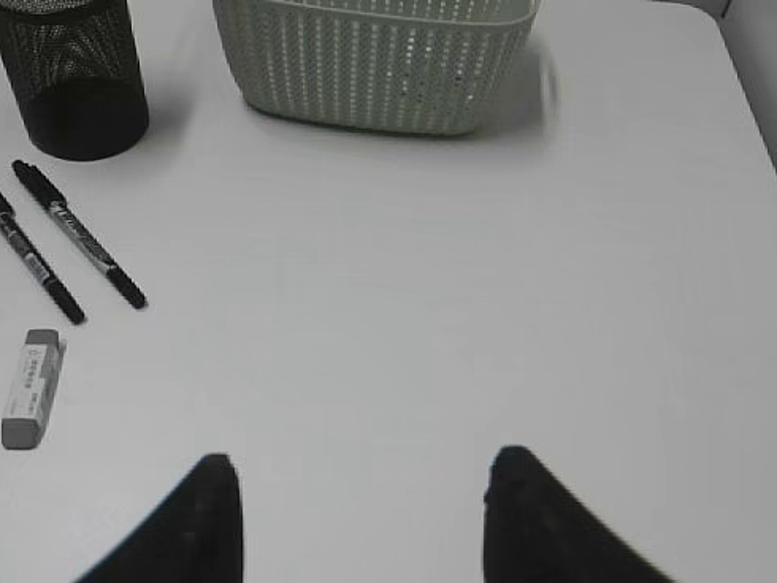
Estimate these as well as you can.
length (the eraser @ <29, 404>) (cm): 6
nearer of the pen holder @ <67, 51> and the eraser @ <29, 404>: eraser
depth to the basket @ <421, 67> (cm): 46
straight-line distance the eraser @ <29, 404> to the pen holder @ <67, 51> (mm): 200
